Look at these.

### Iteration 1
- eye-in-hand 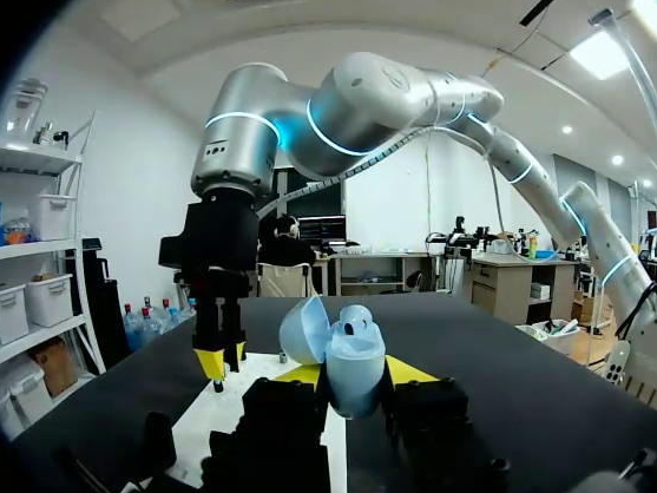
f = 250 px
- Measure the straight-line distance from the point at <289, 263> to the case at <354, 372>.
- 1.73 metres.

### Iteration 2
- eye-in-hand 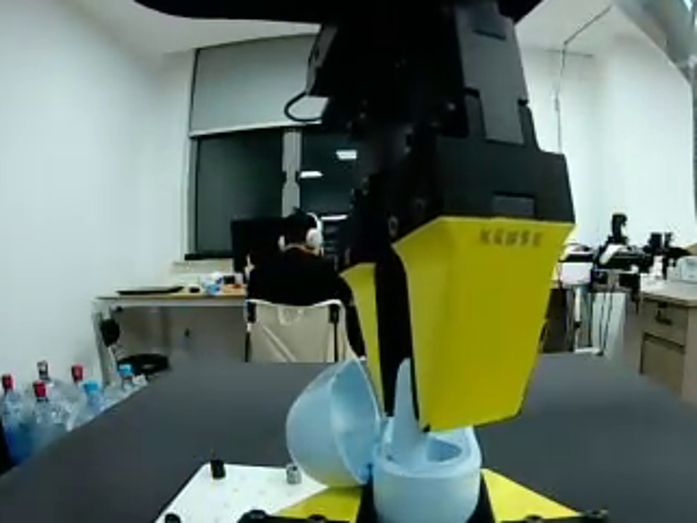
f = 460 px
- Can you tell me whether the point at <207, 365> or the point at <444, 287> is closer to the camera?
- The point at <444, 287>.
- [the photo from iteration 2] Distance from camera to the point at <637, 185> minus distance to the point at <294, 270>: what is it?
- 0.69 metres.
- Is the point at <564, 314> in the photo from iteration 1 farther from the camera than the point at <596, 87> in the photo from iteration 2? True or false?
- False.

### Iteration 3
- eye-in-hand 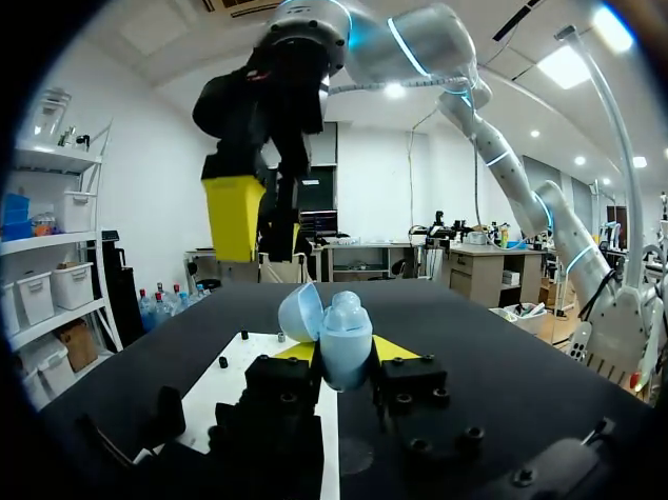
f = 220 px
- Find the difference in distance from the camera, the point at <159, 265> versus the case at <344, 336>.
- 1.69 metres.
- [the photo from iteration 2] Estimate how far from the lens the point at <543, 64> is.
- 2.80 metres.
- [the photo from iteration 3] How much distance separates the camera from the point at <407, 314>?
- 0.41 metres.
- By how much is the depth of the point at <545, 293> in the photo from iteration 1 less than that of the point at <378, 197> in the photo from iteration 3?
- 1.46 metres.
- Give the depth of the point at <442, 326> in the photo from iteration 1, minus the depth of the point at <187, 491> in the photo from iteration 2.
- 0.13 metres.
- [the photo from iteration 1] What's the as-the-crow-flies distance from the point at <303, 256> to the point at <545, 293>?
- 1.96 metres.
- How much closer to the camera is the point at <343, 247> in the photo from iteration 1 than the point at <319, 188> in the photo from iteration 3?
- 0.57 metres.
